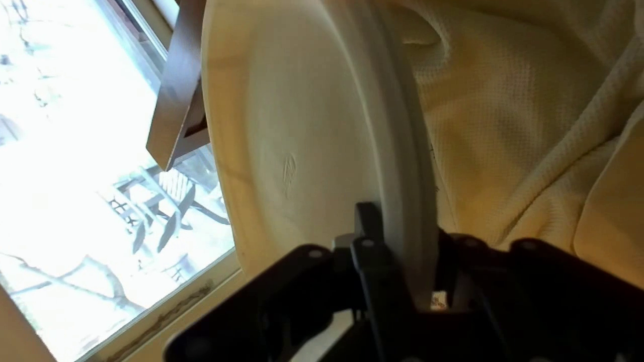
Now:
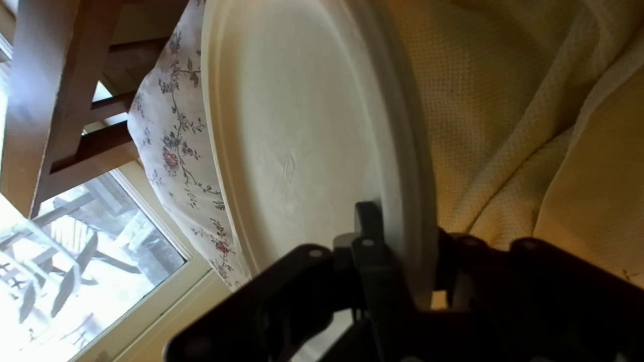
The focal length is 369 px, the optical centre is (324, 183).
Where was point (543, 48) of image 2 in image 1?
[599, 64]
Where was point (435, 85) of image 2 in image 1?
[499, 90]
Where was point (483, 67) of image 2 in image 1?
[542, 78]
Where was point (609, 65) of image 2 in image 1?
out of view
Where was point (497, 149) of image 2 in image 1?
[552, 147]
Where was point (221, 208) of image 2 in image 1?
hidden
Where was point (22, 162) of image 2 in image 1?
[166, 128]
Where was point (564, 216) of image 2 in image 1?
[608, 212]
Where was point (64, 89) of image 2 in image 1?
[203, 76]
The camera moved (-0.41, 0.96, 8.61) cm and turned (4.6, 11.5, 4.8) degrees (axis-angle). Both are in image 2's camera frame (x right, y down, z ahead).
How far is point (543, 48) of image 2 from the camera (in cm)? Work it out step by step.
In image 1: (599, 64)
Lens distortion: small
With the camera's turn undone = (599, 64) rotated by (-4.6, -11.5, -4.8) degrees = (485, 91)
Disparity in x = 485 − 543 = -58 px
Pixels from centre = 485 − 324 = 161 px
Depth = (focal length × move right − pixels from centre × move ahead) ÷ disparity = (369 × (-0.41) − 161 × 8.61) ÷ (-58) = (-151.29 − 1386.21) ÷ (-58) = -1537.5 ÷ (-58) = 26.5 cm
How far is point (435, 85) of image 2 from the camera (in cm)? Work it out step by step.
In image 1: (499, 90)
Lens distortion: small
With the camera's turn undone = (499, 90) rotated by (-4.6, -11.5, -4.8) degrees = (407, 116)
Disparity in y = 116 − 85 = 31 px
Pixels from centre = 116 − 183 = -67 px
Depth = (focal length × move down − pixels from centre × move ahead) ÷ disparity = (369 × 0.96 − (-67) × 8.61) ÷ 31 = (354.24 − (-576.87)) ÷ 31 = 931.11 ÷ 31 = 30.0 cm
